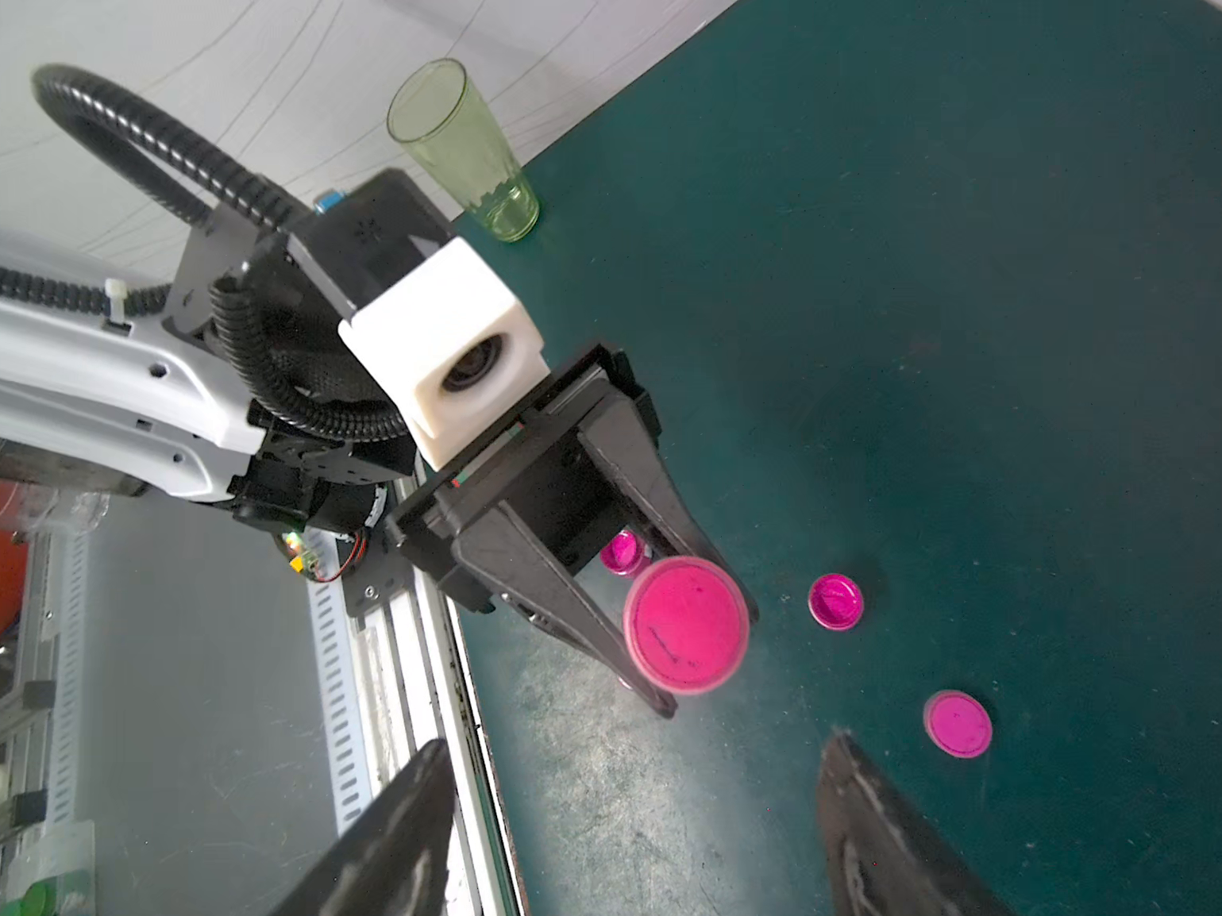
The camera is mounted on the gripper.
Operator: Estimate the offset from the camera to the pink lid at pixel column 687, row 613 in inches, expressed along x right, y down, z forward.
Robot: (0.6, 1.4, 5.4)
